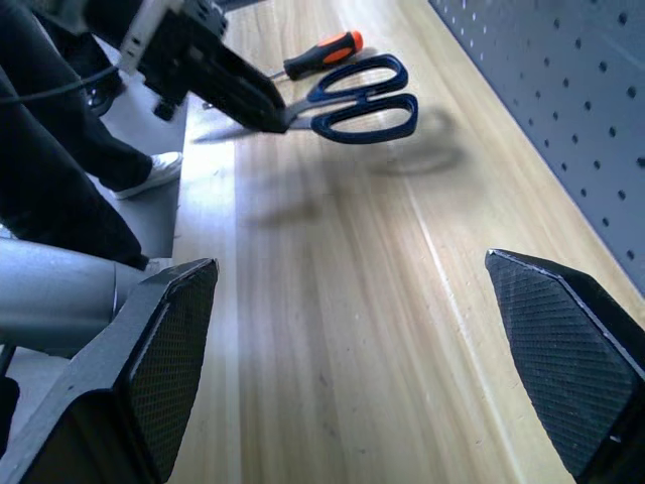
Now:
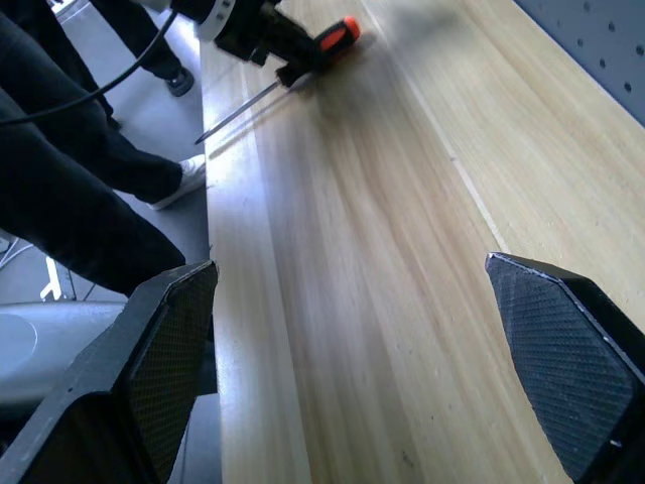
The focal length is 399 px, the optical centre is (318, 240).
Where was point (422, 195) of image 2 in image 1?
[367, 187]
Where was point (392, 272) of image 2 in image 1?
[333, 244]
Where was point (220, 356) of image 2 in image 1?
hidden
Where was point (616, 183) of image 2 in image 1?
[513, 195]
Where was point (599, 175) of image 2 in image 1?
[502, 188]
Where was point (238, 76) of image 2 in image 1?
hidden
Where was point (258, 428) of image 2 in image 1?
hidden
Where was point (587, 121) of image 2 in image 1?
[501, 148]
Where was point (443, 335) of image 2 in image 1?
[366, 293]
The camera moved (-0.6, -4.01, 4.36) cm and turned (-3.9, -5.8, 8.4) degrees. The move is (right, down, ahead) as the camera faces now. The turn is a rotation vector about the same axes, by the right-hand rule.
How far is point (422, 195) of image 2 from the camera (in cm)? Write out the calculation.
In image 1: (367, 187)
Lens distortion: small
Without the rotation = (367, 187) rotated by (3.9, 5.8, -8.4) degrees = (399, 148)
Disparity in y = 148 − 195 = -47 px
Pixels from centre = 148 − 240 = -92 px
Depth = (focal length × move down − pixels from centre × move ahead) ÷ disparity = (399 × (-4.01) − (-92) × 4.36) ÷ (-47) = (-1599.99 − (-401.12)) ÷ (-47) = -1198.87 ÷ (-47) = 25.5 cm
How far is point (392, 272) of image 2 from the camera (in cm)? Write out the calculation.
In image 1: (333, 244)
Lens distortion: small
Without the rotation = (333, 244) rotated by (3.9, 5.8, -8.4) degrees = (372, 212)
Disparity in y = 212 − 272 = -60 px
Pixels from centre = 212 − 240 = -28 px
Depth = (focal length × move down − pixels from centre × move ahead) ÷ disparity = (399 × (-4.01) − (-28) × 4.36) ÷ (-60) = (-1599.99 − (-122.08)) ÷ (-60) = -1477.91 ÷ (-60) = 24.6 cm
